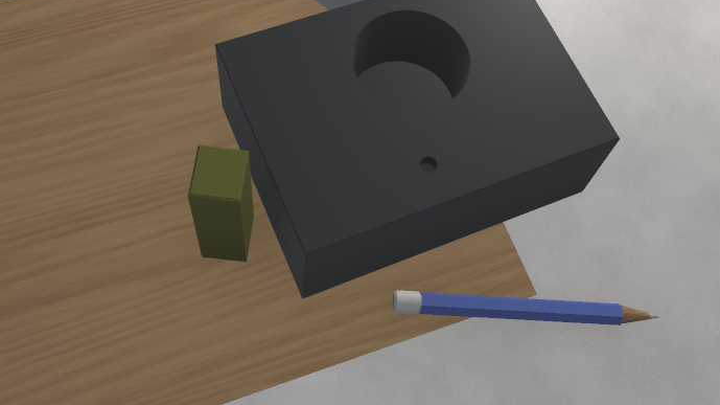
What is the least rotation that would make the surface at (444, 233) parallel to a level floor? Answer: 90°
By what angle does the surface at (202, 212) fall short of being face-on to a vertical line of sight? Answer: 90°
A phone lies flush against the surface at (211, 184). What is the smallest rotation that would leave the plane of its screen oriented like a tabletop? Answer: 0°
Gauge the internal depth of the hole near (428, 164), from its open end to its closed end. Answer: 0.006 m
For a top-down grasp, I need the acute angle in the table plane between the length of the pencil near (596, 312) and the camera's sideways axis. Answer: 2°
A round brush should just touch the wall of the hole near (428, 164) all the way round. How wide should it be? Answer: 0.007 m
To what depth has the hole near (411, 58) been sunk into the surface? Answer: 0.037 m
